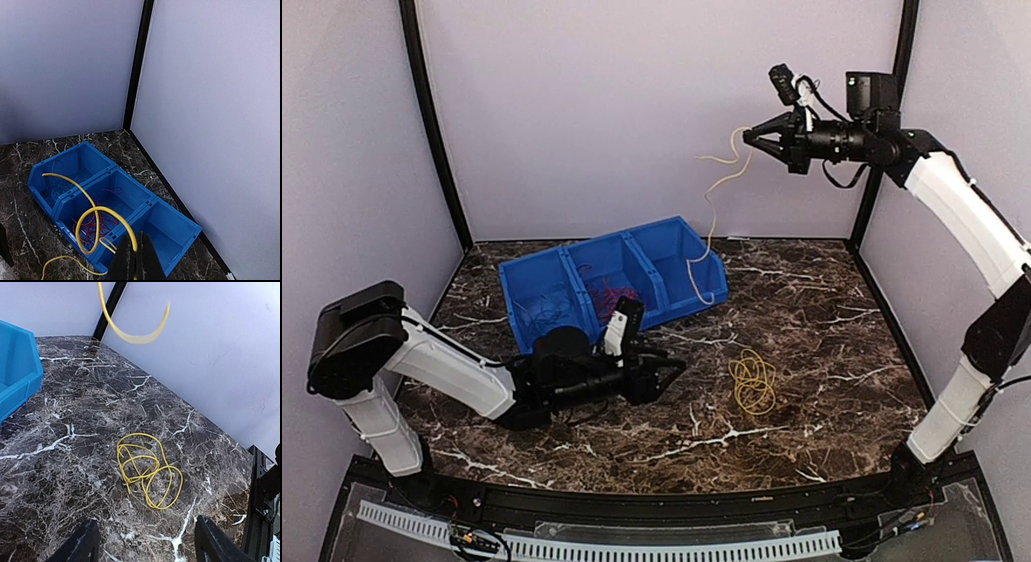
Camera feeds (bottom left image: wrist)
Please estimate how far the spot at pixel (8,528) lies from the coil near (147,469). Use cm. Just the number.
22.2
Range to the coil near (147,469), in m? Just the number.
0.318
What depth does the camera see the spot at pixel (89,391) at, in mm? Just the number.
410
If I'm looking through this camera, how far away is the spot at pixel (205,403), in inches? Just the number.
25.5
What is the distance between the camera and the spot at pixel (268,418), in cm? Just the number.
55.0
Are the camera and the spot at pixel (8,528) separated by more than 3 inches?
Yes
